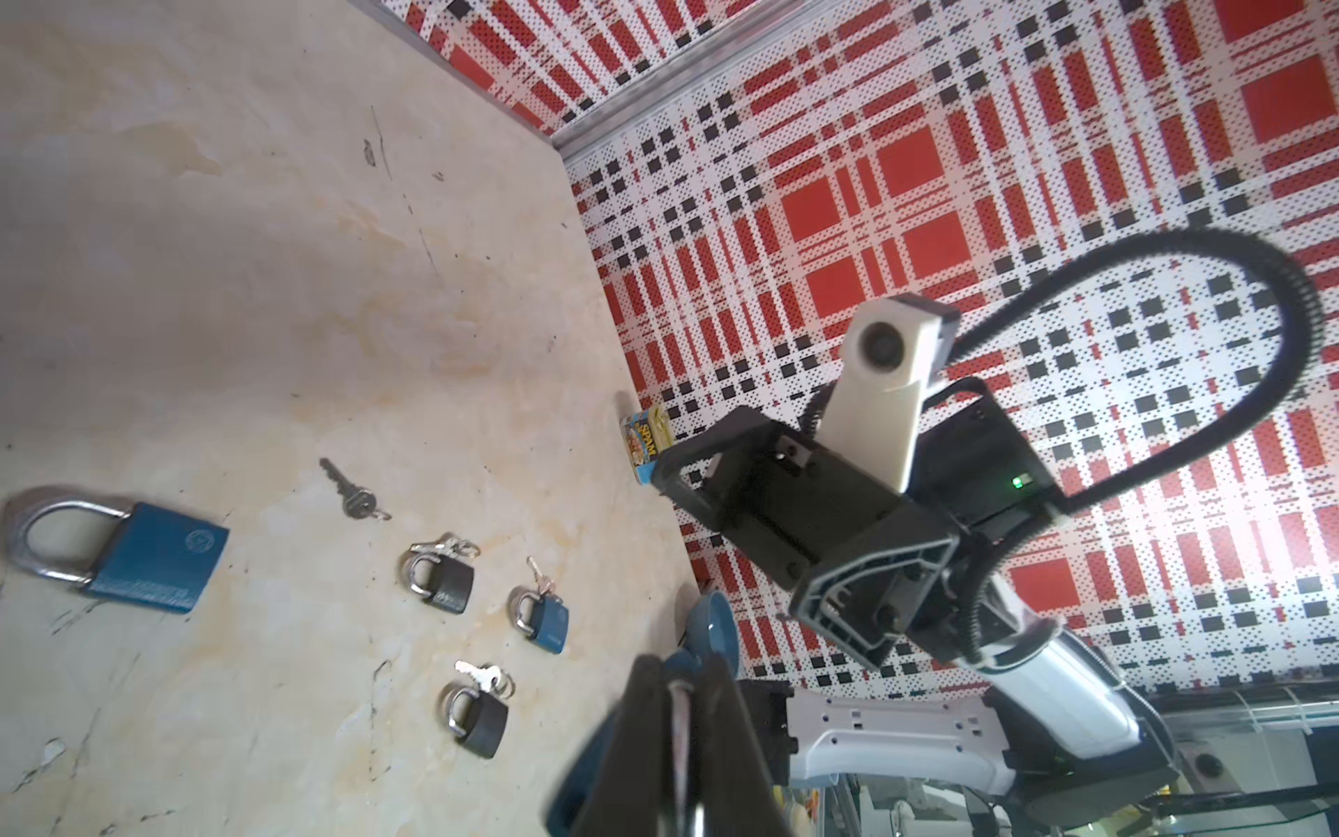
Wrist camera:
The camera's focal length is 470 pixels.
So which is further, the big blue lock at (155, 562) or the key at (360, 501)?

the key

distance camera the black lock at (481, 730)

32.2 cm

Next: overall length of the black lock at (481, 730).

4.9 cm

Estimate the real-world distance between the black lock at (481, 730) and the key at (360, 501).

16.7 cm

